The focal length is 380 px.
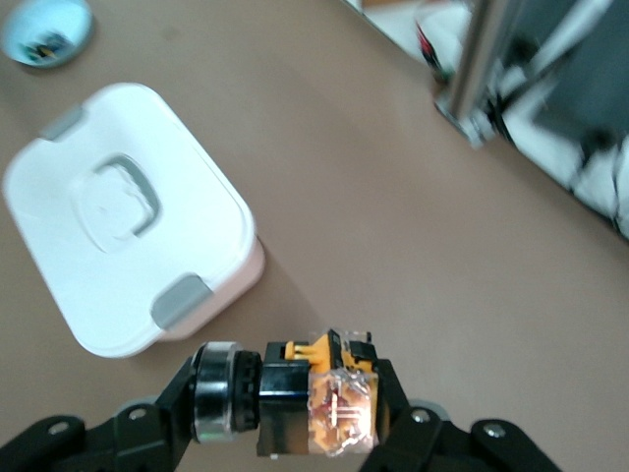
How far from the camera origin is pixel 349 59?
25.86 inches

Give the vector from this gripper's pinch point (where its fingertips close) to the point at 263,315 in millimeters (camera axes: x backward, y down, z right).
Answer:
(-376, 50, -64)

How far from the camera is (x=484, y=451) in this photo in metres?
0.097

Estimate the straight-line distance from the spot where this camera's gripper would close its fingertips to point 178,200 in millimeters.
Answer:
352

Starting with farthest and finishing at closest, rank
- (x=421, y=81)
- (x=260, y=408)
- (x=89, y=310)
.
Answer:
(x=421, y=81)
(x=89, y=310)
(x=260, y=408)

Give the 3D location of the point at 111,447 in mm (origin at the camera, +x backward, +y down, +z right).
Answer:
(-100, 56, -55)

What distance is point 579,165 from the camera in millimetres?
500

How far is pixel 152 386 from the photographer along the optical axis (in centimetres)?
53.3

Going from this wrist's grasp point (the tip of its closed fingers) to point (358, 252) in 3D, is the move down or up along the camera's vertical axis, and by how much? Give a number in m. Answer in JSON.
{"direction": "up", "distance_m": 0.039}

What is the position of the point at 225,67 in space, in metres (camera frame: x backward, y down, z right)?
(-0.698, -0.314, -0.169)

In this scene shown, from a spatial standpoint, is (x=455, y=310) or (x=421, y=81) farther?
(x=421, y=81)

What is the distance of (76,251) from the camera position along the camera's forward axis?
1.527 feet

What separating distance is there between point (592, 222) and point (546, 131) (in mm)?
138

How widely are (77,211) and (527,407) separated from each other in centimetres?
60.9

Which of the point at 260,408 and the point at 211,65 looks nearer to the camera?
the point at 260,408

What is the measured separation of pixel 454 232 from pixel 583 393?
0.802ft

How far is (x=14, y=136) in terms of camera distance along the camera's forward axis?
2.397 feet

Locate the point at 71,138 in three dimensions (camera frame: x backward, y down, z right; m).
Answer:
(-0.525, -0.138, -0.342)

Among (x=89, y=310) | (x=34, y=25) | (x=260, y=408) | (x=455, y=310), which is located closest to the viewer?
(x=260, y=408)

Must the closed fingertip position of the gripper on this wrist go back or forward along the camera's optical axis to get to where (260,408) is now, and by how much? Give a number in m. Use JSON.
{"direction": "back", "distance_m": 0.039}

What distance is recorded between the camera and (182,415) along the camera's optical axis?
12.8 cm

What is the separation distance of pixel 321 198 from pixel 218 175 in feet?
0.574

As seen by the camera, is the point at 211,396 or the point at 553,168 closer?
the point at 211,396

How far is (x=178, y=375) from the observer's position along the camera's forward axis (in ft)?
0.451

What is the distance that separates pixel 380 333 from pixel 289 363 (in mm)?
398

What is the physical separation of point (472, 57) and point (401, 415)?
46.3 centimetres

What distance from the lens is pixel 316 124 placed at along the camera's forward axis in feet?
2.055
